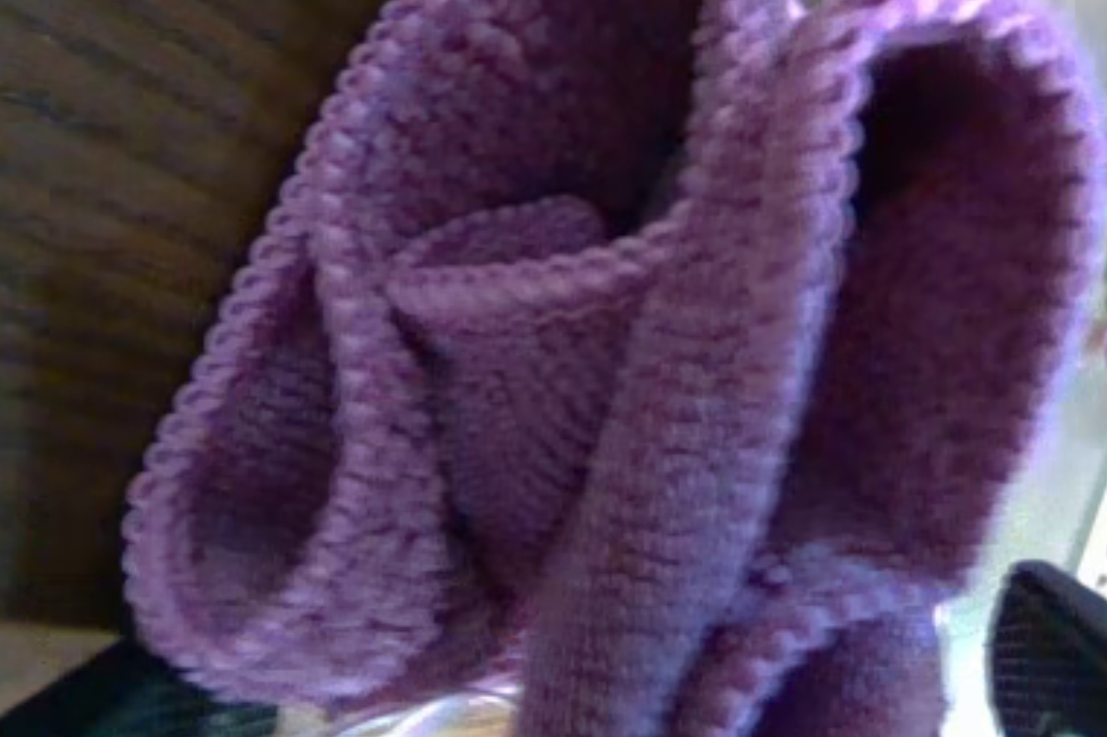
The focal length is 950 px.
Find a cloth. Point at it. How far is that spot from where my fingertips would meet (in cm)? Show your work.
Where the fingertips would meet: at (608, 610), depth ≈ 9.5 cm
Cloth: at (540, 394), depth ≈ 7.6 cm
Ahead = object depth - fingertip depth = 7.6 - 9.5 = -1.9 cm
Right of the fingertips ≈ -0.5 cm
Down from the fingertips ≈ -2.4 cm
Distance = sqrt(ahead^2 + right^2 + down^2) = sqrt((-1.9)^2 + (-0.5)^2 + (-2.4)^2) = 3.1 cm
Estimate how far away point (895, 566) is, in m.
0.068
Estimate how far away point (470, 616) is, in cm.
8.7
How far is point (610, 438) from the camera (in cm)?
6.5
